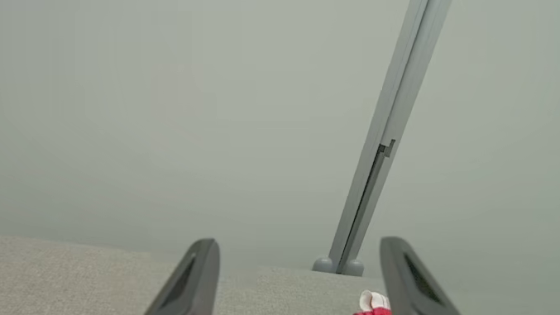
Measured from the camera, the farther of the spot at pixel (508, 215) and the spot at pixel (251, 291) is the spot at pixel (508, 215).
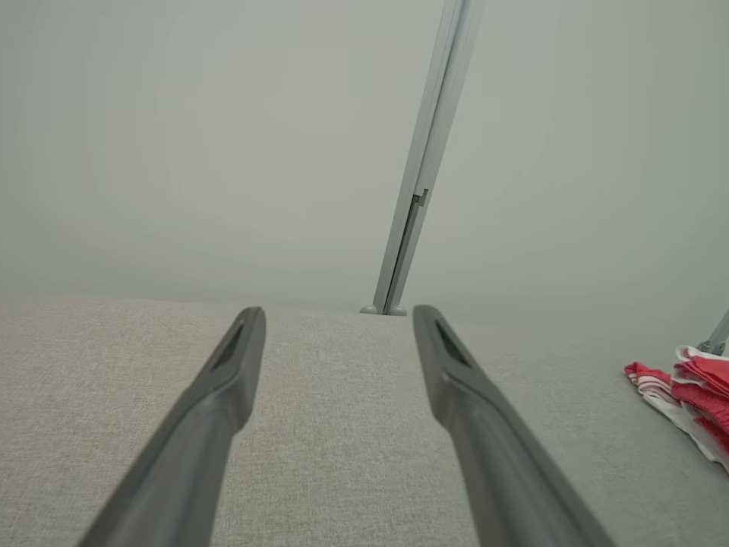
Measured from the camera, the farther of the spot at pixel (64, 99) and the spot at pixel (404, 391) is the spot at pixel (64, 99).
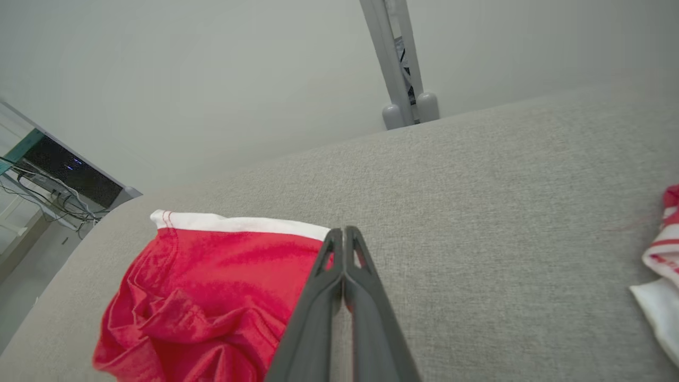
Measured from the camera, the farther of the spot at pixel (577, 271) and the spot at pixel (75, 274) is the spot at pixel (75, 274).
